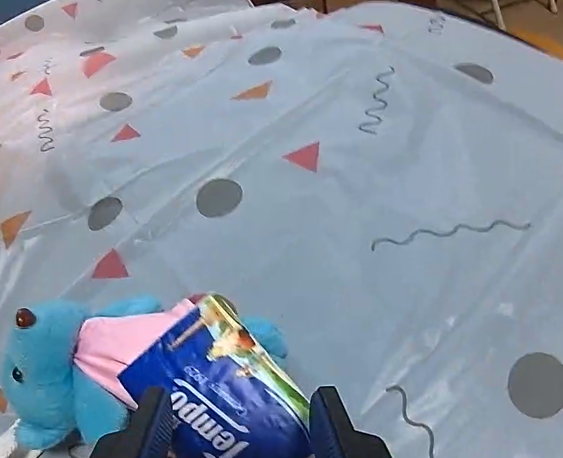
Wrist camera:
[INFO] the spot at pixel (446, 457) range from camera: 0.151 m.
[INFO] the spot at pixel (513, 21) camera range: 1.202 m.
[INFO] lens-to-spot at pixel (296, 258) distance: 0.232 m.
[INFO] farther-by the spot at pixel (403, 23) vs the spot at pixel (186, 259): 0.101 m.
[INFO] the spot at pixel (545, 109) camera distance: 0.254 m.
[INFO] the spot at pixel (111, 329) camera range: 0.189 m.
